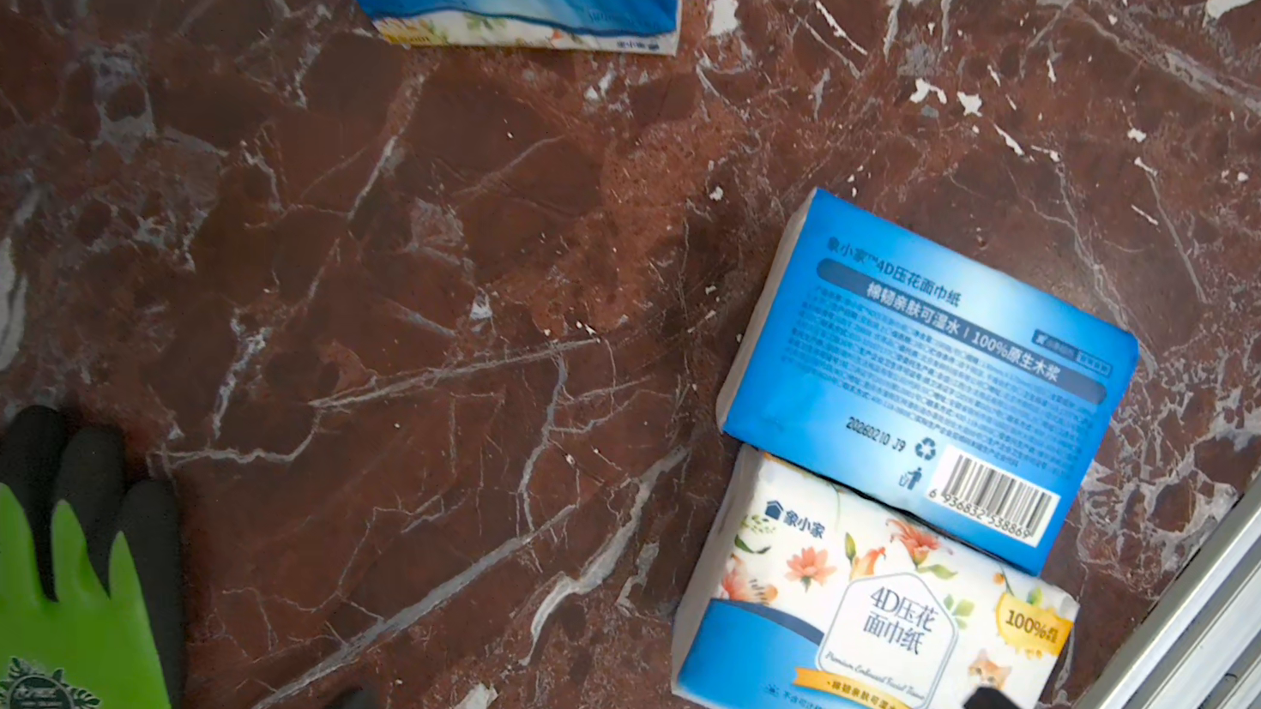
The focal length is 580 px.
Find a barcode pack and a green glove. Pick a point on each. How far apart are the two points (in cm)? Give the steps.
Barcode pack: pixel (925, 386), depth: about 20.6 cm
Green glove: pixel (61, 543), depth: about 25.3 cm
Offset across the image: about 36.5 cm
Depth offset = 25.3 - 20.6 = 4.7 cm
Straight-line distance = sqrt(offset across the image^2 + depth offset^2) = sqrt(36.5^2 + 4.7^2) = 36.8 cm
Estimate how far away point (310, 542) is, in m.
0.278
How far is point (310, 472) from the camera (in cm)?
27.6
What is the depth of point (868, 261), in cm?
20.4
